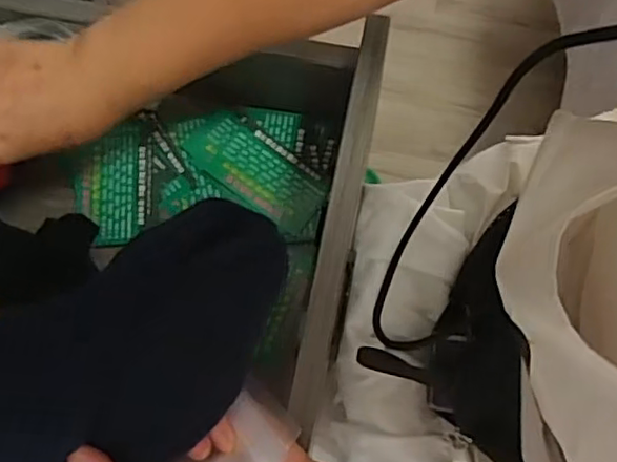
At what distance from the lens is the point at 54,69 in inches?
15.37

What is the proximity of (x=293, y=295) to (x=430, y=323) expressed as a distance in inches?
4.19

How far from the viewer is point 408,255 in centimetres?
49.0

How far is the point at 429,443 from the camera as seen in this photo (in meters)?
0.460

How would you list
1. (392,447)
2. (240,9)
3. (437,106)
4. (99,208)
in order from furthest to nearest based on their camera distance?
(437,106) > (99,208) > (392,447) > (240,9)

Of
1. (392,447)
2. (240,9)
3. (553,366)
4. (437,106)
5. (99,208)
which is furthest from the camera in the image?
(437,106)

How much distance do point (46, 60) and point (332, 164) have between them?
21.9 cm

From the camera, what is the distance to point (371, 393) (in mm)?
474

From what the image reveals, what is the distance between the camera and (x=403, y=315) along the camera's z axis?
0.498 m

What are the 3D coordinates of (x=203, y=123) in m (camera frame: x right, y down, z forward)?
(-0.084, -0.086, 0.528)

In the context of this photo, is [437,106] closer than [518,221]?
No

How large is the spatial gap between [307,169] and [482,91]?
0.756 m

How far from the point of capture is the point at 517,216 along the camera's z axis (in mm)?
308

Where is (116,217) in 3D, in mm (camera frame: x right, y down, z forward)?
(-147, -10, 505)

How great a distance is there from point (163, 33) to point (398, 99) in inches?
34.08

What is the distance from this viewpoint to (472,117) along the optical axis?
1179 mm

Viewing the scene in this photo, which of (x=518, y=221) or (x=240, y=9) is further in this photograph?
(x=240, y=9)

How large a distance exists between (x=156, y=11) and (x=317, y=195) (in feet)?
0.626

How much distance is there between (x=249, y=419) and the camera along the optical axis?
0.326 meters

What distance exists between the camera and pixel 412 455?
454 mm

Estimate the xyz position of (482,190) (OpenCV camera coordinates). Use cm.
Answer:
(14.6, -3.4, 54.2)

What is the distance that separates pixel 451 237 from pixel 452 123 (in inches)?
29.11

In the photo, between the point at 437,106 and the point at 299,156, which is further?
the point at 437,106
